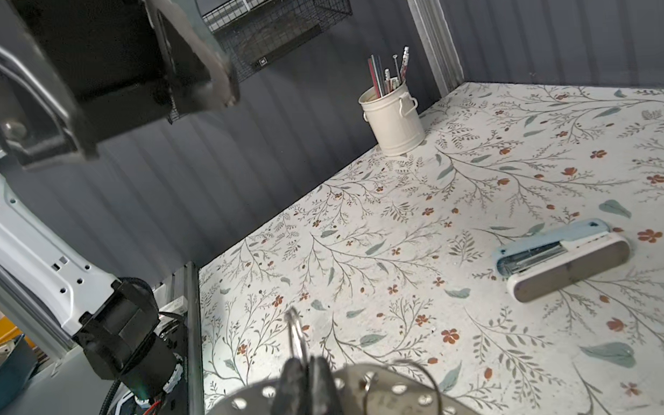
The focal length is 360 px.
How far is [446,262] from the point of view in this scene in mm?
448

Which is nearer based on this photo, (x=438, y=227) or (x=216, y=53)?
(x=216, y=53)

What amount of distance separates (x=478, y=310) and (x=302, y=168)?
1.692 feet

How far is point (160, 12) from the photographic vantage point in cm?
14.5

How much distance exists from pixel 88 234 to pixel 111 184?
0.105 metres

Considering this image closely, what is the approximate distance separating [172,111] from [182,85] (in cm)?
2.4

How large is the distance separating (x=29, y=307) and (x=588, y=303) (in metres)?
0.874

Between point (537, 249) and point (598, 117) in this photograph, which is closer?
point (537, 249)

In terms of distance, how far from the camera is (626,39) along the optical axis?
53.5 cm

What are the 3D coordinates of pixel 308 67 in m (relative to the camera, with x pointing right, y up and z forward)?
(-0.055, 0.286, 0.757)

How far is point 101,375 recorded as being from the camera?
444mm

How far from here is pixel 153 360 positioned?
1.546ft

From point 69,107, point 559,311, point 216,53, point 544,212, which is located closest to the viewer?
point 69,107

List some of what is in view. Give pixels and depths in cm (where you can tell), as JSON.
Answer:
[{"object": "pale blue stapler", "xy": [563, 265], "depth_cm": 34.5}, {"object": "small metal ring", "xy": [295, 336]}]

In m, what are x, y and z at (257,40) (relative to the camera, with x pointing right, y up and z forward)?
(-0.142, 0.296, 0.645)

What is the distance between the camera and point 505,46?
719mm

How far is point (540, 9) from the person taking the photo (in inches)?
24.07

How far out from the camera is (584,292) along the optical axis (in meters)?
0.347
